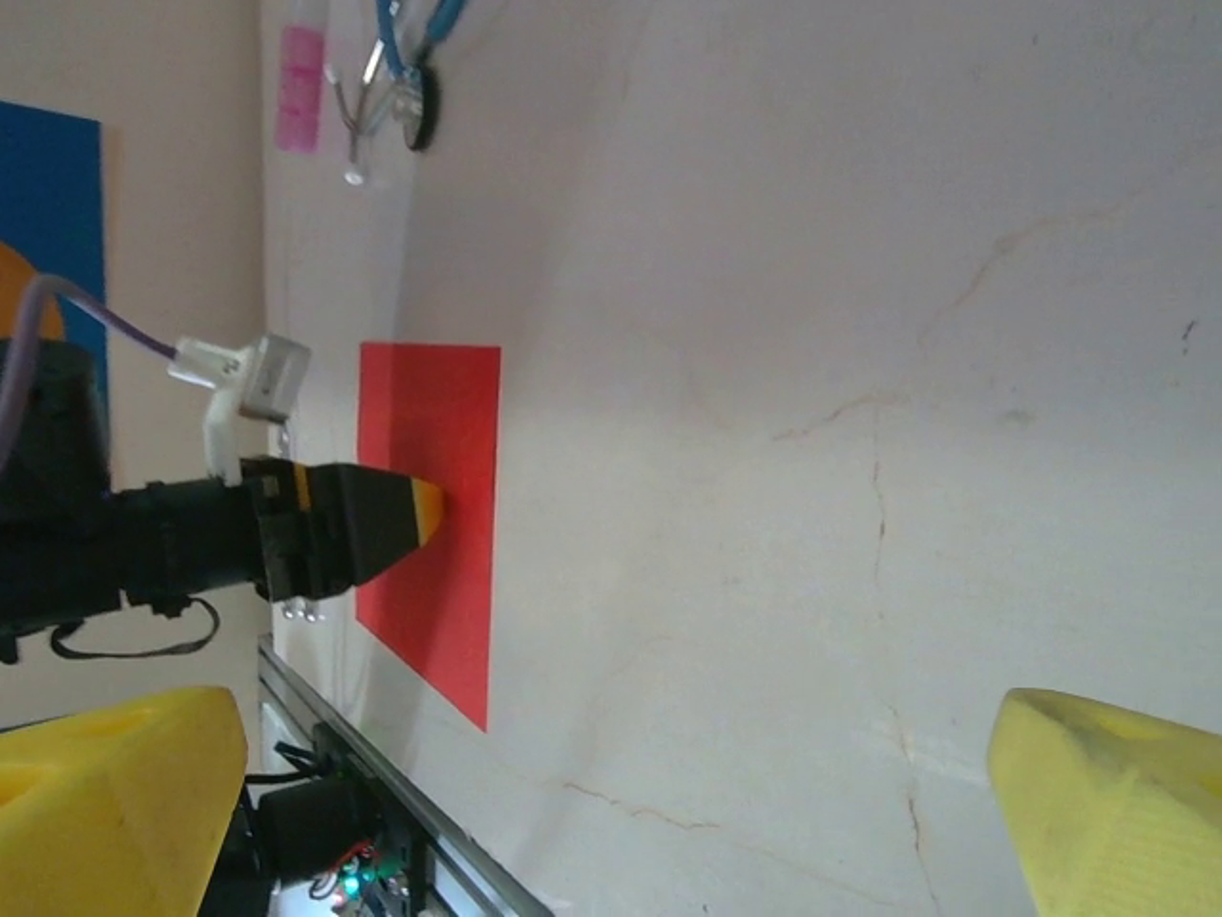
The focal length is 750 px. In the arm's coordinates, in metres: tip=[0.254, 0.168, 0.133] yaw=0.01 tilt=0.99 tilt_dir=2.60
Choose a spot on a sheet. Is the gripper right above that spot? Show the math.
Sheet: at (436, 574)
Going straight down, the gripper lands at: (1043, 605)
Gap right in the picture ≈ -0.324 m
Gap up in the picture ≈ -0.036 m, after correcting for the viewing angle (in raw pixels, the point is above the landing spot)
Picture right, in the arm's axes = (cos(yaw), sin(yaw)) = (cos(0.01), sin(0.01)) = (1.000, 0.010)
Picture up, in the arm's axes = (-sin(yaw), cos(yaw)) = (-0.010, 1.000)
Move = gap right × picture right + gap up × picture up = -0.324 × (1.000, 0.010) + (-0.036) × (-0.010, 1.000) = (-0.324, -0.039) m
Goal = tip + move = (0.254, 0.168) + (-0.324, -0.039) = (-0.070, 0.129) m
Length of the move = √((-0.324)² + (-0.039)²) = 0.326 m
Lined up (within 0.02 m)? 0.326 ≥ 0.02, so no
